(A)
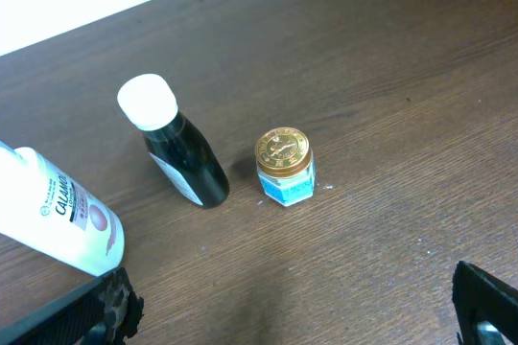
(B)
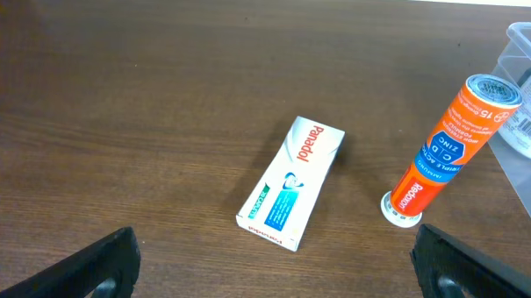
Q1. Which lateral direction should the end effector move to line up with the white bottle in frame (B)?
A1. right

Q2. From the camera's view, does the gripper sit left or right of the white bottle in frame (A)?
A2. right

